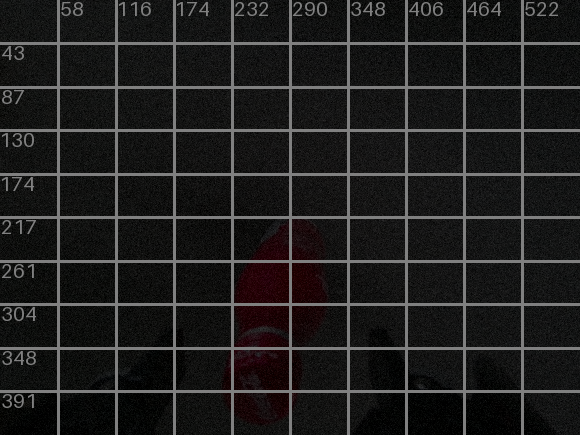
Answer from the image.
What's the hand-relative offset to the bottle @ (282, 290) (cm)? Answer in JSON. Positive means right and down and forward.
{"right_cm": 0.5, "down_cm": -2.1, "forward_cm": 0.2}
